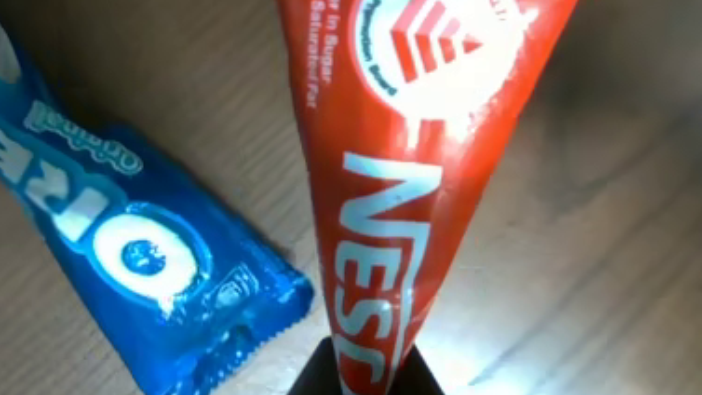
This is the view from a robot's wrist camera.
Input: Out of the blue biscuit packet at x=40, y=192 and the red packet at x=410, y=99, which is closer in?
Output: red packet
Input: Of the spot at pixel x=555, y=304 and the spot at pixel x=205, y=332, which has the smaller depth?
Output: spot at pixel x=205, y=332
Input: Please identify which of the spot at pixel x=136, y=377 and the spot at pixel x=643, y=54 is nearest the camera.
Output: spot at pixel x=136, y=377
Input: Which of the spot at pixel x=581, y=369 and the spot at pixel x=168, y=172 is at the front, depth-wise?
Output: spot at pixel x=168, y=172
